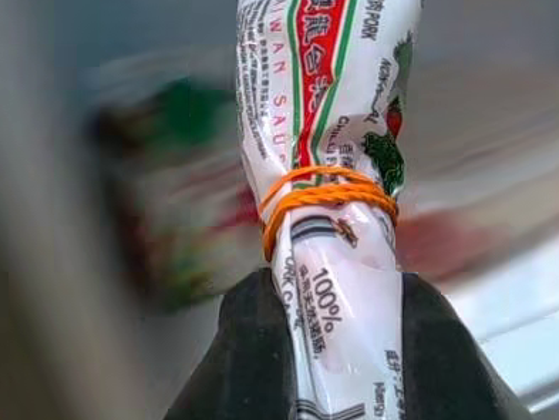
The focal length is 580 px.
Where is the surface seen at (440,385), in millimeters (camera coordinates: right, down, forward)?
(17, 19, 60)

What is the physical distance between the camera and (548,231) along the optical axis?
0.291 meters

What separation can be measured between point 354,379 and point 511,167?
0.242 metres

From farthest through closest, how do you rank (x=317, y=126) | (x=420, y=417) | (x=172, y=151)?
(x=172, y=151) → (x=317, y=126) → (x=420, y=417)

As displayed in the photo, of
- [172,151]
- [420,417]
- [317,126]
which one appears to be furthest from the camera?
[172,151]

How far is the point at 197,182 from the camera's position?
25.5cm

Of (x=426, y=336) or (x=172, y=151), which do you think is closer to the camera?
(x=426, y=336)

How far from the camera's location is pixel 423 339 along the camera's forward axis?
66mm

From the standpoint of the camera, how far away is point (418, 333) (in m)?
0.067

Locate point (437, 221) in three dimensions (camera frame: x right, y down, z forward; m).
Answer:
(0.075, 0.006, 0.274)

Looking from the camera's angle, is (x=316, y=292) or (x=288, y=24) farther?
(x=288, y=24)

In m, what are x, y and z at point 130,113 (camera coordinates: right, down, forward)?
(-0.062, -0.040, 0.246)

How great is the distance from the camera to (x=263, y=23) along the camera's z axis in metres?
0.110

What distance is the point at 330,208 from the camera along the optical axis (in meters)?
0.084

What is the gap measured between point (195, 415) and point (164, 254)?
0.201 m

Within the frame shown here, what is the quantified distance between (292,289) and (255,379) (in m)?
0.016

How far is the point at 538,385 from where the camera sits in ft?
0.739

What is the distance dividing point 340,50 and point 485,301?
186 mm

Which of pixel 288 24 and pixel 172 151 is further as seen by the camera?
pixel 172 151

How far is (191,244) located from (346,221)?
0.186m

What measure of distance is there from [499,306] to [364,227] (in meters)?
0.192

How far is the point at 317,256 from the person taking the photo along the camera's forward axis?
77 millimetres

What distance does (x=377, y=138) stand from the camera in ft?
0.310
